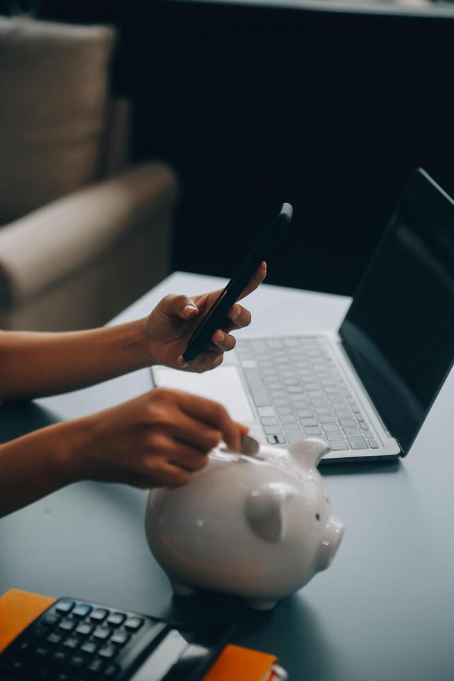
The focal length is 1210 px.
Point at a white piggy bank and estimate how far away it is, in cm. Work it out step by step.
Pixel: (246, 524)
Endpoints: (152, 550), (328, 502)
Apparent span = √((328 - 152)² + (550 - 502)²) = 182 px
Actual span ≈ 13.0 cm
Depth = focal length × actual span / apparent span = 1210 × 13.0 / 182 = 86.4 cm
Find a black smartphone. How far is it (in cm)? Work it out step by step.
Pixel: (239, 283)
Endpoints: (185, 360), (291, 206)
Apparent span = √((291 - 185)² + (360 - 206)²) = 187 px
Actual span ≈ 15.8 cm
Depth = focal length × actual span / apparent span = 1210 × 15.8 / 187 = 102.2 cm
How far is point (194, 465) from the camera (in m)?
0.85
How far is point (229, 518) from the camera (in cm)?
85.5
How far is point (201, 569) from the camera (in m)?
0.87
